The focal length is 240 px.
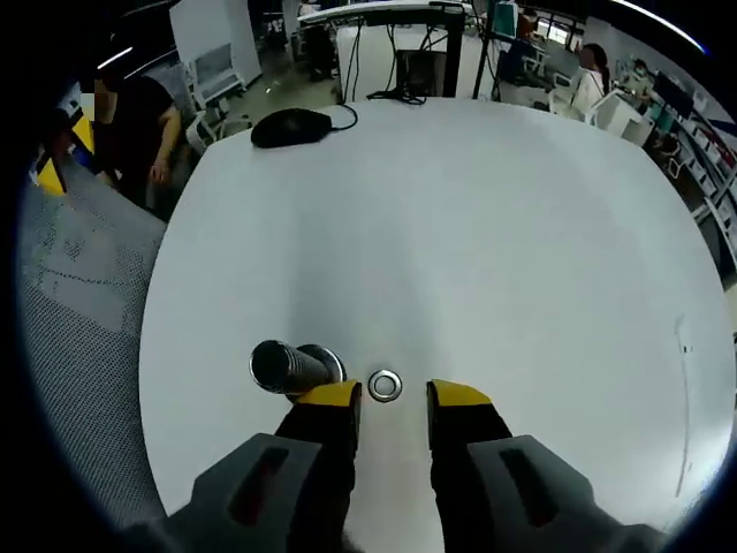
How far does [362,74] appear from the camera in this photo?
1197 mm

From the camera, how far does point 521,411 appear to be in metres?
0.116

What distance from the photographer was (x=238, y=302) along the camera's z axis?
16.4 cm

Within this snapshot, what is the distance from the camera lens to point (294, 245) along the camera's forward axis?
18.5 centimetres

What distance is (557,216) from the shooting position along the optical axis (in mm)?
187

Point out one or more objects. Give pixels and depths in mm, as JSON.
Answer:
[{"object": "plain white round table", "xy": [484, 230], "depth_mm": 182}, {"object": "black oval mouse", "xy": [293, 126], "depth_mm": 249}, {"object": "small silver metal washer", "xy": [386, 385], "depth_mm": 133}, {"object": "grey ribbed metal stud", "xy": [290, 365], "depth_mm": 76}]

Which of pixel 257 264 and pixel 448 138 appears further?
pixel 448 138

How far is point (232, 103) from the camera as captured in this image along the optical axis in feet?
7.982

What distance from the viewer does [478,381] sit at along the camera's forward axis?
129 mm

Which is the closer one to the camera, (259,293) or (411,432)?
(411,432)

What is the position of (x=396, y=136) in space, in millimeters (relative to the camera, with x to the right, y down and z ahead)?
(23, -164, 254)

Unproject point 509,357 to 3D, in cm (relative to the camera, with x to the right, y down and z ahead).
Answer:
(8.6, 5.4, 13.4)

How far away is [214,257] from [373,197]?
156mm

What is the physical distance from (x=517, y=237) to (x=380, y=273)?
0.390 ft

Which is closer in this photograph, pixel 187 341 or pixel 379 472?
pixel 379 472

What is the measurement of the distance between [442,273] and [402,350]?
61mm

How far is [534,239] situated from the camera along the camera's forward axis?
176 millimetres

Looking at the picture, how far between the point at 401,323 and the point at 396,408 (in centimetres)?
5.4
